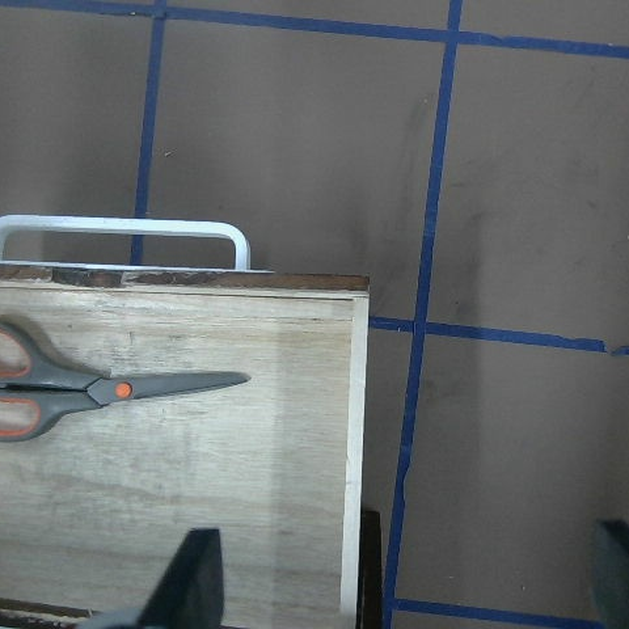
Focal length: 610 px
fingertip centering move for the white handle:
23.9 centimetres left, 9.2 centimetres up
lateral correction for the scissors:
left
